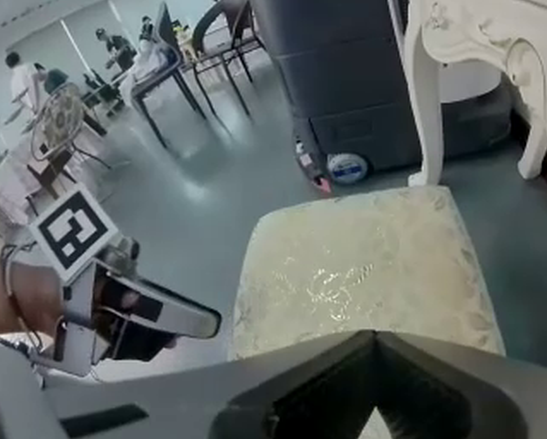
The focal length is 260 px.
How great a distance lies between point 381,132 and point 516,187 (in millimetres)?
462

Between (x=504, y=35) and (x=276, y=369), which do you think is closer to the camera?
(x=276, y=369)

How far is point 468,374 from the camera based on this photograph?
0.177 ft

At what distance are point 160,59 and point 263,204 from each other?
1.36 metres

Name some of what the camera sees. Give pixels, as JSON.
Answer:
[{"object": "cushion", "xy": [360, 268]}]

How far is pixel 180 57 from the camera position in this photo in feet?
5.45

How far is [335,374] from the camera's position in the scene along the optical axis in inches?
2.95

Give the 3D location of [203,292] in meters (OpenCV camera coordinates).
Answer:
(-0.263, 0.262, 0.990)

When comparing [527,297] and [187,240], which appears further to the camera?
[187,240]

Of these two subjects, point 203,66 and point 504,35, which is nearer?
point 504,35

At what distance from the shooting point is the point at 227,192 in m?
1.28

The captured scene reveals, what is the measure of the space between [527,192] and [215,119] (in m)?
1.93

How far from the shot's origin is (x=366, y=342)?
3.59 inches

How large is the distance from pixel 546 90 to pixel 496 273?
0.58 m

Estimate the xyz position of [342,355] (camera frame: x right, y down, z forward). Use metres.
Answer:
(0.021, 0.047, 0.081)

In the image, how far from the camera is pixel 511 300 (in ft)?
1.38

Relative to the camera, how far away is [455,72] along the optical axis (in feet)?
1.68

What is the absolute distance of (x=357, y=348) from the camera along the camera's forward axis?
8.7 centimetres
